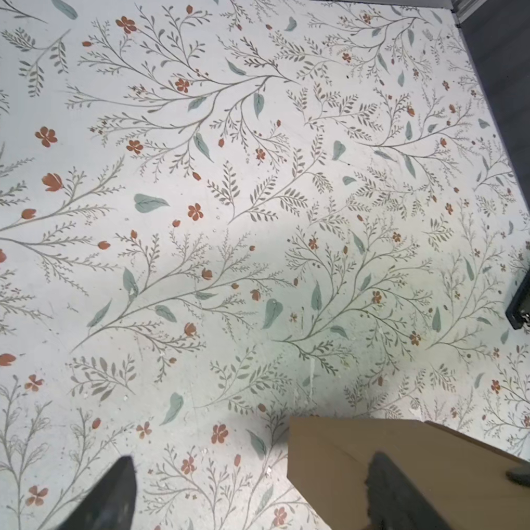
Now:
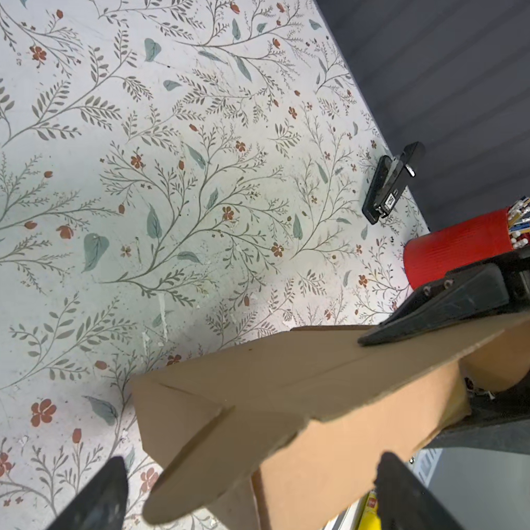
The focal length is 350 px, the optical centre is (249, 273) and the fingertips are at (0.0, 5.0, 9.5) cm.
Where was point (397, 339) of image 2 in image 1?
out of view
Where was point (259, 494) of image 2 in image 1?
out of view
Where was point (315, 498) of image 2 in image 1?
out of view
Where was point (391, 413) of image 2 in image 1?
out of view
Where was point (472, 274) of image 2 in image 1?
out of view
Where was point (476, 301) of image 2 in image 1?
out of view
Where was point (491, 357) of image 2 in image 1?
out of view
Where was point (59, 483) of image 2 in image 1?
[220, 494]
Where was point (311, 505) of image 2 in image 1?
out of view
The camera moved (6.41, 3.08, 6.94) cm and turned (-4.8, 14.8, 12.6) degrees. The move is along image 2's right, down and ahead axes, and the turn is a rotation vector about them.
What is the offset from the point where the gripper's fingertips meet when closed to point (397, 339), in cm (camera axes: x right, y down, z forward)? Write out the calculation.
In image 1: out of view, so can't triangulate
Estimated depth ≈ 19.0 cm
Right of the camera ≈ 8.0 cm
Down from the camera ≈ 3.3 cm
From the fingertips = (right, down, depth) - fingertips = (8.0, 3.3, 19.0) - (0.0, 5.0, 9.5) = (8.0, -1.7, 9.5) cm
If I closed now, would that point be between the fingertips? no
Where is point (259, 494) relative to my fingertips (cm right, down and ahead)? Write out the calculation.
In image 1: out of view, so can't triangulate
Estimated depth ≈ 11.5 cm
Right of the camera ≈ 0.3 cm
Down from the camera ≈ 6.8 cm
From the fingertips = (right, down, depth) - fingertips = (0.3, 6.8, 11.5) - (0.0, 5.0, 9.5) = (0.3, 1.8, 2.0) cm
If I closed now, would that point be between the fingertips? no
